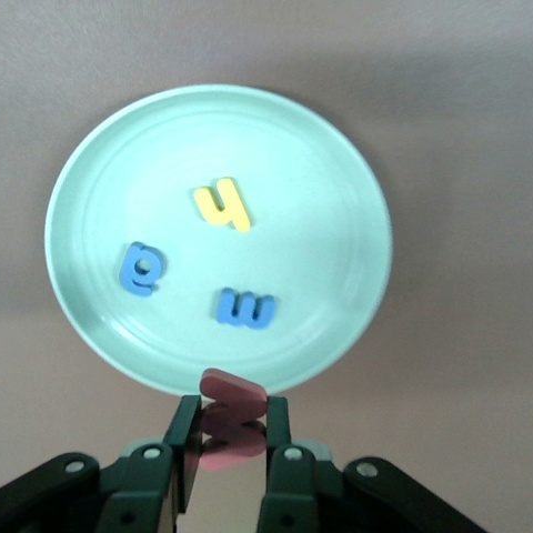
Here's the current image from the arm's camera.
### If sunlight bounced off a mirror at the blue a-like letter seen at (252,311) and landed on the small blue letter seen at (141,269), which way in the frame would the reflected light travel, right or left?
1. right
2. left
2.

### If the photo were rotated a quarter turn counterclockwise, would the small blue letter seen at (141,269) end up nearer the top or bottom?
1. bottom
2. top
1.

